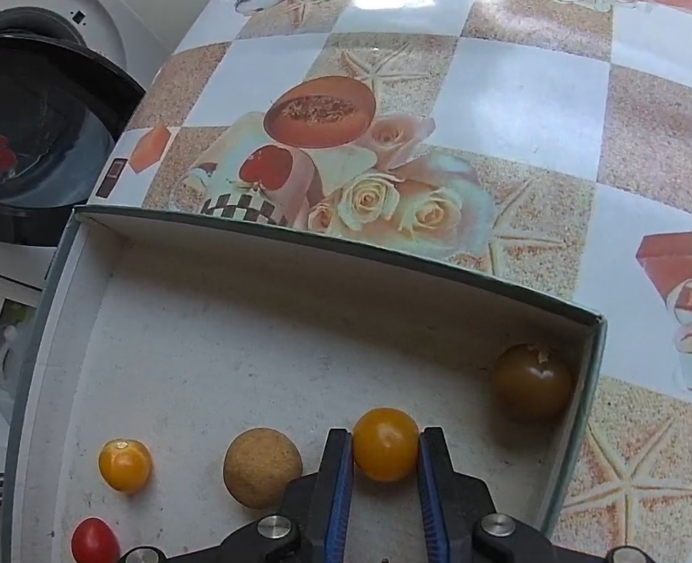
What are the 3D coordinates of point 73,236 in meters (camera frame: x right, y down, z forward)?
(-0.125, -0.024, 0.171)

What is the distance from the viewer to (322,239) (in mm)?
121

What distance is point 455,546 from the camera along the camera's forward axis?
64 millimetres

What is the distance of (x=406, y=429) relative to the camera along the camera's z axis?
0.368 feet

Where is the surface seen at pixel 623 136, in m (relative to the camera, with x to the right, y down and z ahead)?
(0.100, -0.057, 0.131)

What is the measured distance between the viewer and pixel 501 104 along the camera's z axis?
151 mm

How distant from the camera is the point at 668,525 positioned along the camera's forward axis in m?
0.089

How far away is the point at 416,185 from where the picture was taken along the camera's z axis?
0.500 feet

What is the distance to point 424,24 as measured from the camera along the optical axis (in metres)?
0.178

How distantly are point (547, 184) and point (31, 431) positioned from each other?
0.243m

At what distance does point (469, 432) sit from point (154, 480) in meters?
0.123

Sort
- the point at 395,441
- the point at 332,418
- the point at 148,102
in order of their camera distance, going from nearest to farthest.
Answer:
the point at 395,441 → the point at 332,418 → the point at 148,102

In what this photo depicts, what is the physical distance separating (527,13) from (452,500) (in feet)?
0.656

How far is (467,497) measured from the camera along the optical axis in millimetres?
82

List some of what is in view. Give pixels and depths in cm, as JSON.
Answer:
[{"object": "patterned table", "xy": [536, 97], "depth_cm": 14.7}, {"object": "dark round fruit", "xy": [533, 383], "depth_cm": 10.0}]

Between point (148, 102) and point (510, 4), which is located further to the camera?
point (148, 102)

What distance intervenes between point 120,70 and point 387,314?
0.432m

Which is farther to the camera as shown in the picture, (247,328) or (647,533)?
(247,328)
